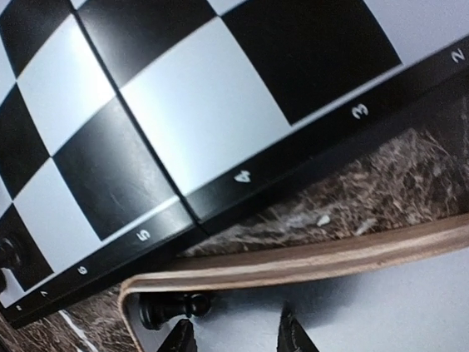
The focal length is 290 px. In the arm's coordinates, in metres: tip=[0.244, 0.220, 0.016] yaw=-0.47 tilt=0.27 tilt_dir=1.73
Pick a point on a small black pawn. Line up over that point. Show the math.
Small black pawn: pixel (159, 307)
Going straight down, the gripper lands at: (239, 324)
Gap right in the picture ≈ -0.025 m
Gap up in the picture ≈ 0.012 m
Picture right, in the arm's axes = (cos(yaw), sin(yaw)) = (cos(-0.47), sin(-0.47)) = (0.892, -0.453)
Picture up, in the arm's axes = (-sin(yaw), cos(yaw)) = (0.453, 0.892)
Move = gap right × picture right + gap up × picture up = -0.025 × (0.892, -0.453) + 0.012 × (0.453, 0.892) = (-0.017, 0.022) m
Target = tip + move = (0.244, 0.220) + (-0.017, 0.022) = (0.227, 0.242) m
Distance to move = √((-0.017)² + 0.022²) = 0.028 m
Lined up already (within 0.02 m)? 0.028 ≥ 0.02, so no
